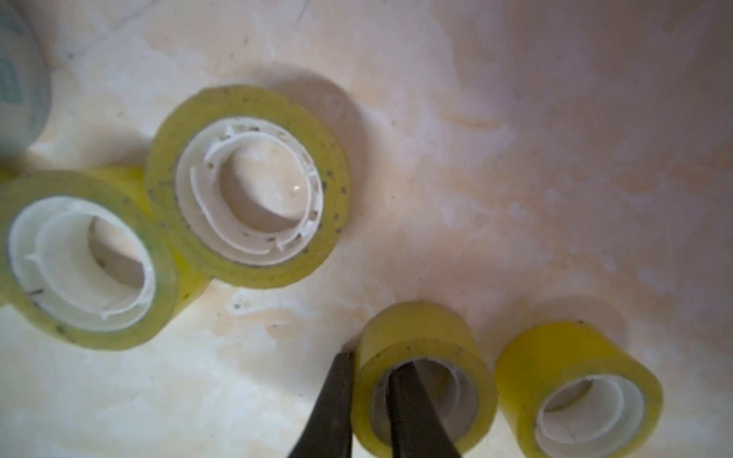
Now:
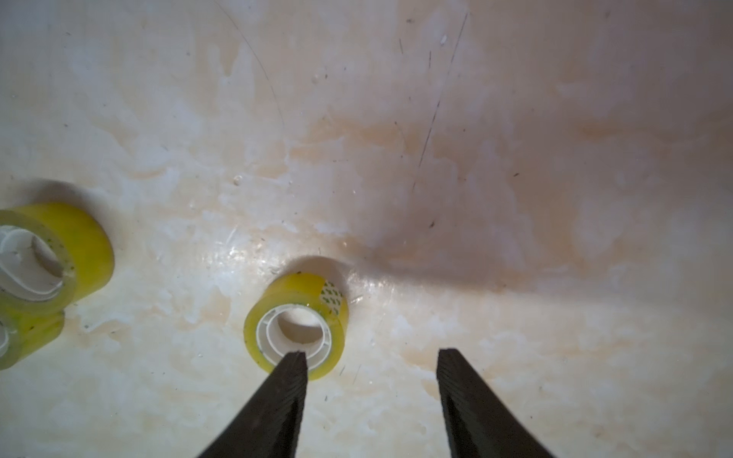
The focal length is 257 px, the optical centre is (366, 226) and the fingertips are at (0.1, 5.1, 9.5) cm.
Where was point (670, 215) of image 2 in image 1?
out of view
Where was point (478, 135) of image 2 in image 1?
out of view
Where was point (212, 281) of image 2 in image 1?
[464, 299]
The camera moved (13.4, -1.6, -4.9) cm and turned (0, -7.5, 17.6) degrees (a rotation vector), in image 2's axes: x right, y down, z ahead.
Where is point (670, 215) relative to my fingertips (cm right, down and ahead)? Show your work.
In image 1: out of view, so can't triangulate
Depth ≈ 12.6 cm
Right of the camera = (x - centre x) * depth / focal length = (670 - 366) * 12.6 / 257 = 14.9 cm
Down from the camera = (y - centre y) * depth / focal length = (215 - 226) * 12.6 / 257 = -0.5 cm
Offset = (right, down, depth) - fingertips = (14.9, -0.5, 12.6) - (0.1, 5.1, 9.5) = (14.8, -5.6, 3.1) cm
If I closed now, would that point be between the fingertips? no
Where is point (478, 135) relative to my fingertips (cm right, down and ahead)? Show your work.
In image 1: out of view, so can't triangulate
Depth ≈ 11.7 cm
Right of the camera ≈ 5.1 cm
Down from the camera ≈ -3.9 cm
Offset = (right, down, depth) - fingertips = (5.1, -3.9, 11.7) - (0.1, 5.1, 9.5) = (5.0, -9.0, 2.2) cm
If I closed now, would that point be between the fingertips? no
